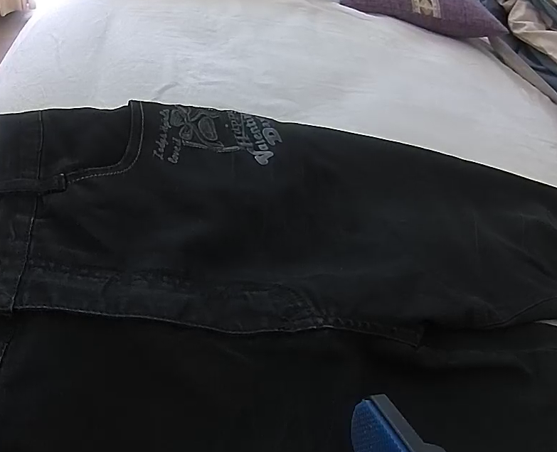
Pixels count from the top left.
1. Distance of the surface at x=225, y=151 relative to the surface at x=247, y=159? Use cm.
Around 2 cm.
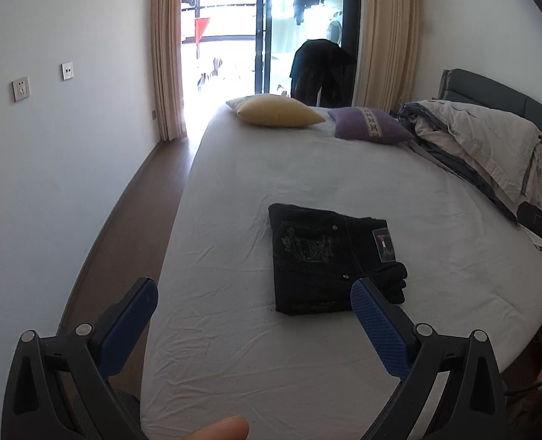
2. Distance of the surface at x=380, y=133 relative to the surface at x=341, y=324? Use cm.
Around 99 cm.
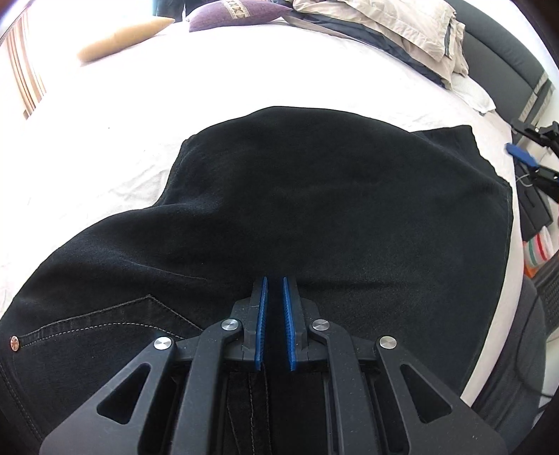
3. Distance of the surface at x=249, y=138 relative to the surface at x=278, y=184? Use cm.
Around 4 cm.
